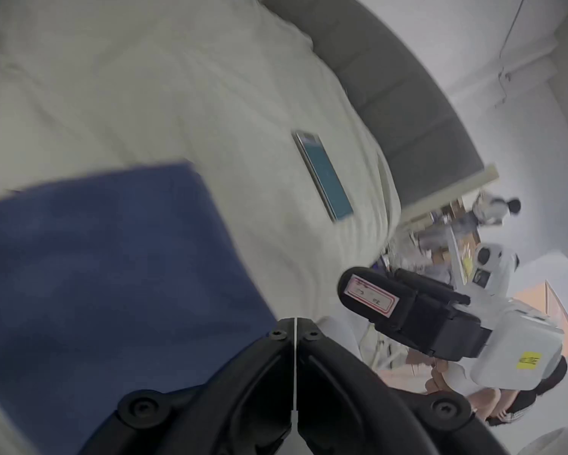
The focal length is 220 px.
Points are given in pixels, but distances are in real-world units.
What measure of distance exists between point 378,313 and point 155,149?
23.3 centimetres

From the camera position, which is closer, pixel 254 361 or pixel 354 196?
pixel 254 361

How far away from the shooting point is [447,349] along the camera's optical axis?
0.10 meters

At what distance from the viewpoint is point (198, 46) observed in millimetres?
241

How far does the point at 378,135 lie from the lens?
0.56 m

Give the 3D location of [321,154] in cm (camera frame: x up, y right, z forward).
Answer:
(13.5, 6.8, 38.0)

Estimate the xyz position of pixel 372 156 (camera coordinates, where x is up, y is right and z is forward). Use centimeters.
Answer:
(19.1, 23.5, 52.5)

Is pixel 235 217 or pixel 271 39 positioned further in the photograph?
pixel 271 39

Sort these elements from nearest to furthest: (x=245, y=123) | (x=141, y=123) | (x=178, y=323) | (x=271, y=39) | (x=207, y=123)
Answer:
(x=178, y=323) < (x=141, y=123) < (x=207, y=123) < (x=245, y=123) < (x=271, y=39)

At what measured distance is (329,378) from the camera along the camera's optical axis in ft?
0.20

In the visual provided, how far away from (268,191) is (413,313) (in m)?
0.20

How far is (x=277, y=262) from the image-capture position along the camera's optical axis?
23.0 centimetres

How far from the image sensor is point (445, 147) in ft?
1.49

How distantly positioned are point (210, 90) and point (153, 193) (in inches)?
7.34

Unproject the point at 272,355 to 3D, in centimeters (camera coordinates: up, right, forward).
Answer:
(-4.9, -0.5, 7.4)

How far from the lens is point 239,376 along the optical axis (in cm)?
6.2

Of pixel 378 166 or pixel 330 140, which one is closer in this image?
pixel 330 140

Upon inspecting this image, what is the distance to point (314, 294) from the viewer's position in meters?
0.25

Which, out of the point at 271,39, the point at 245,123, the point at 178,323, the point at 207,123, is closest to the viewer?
the point at 178,323

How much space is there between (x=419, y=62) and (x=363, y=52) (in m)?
0.18

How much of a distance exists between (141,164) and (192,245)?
0.09m

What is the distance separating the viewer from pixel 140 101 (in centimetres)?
16.2

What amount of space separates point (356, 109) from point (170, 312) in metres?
0.68
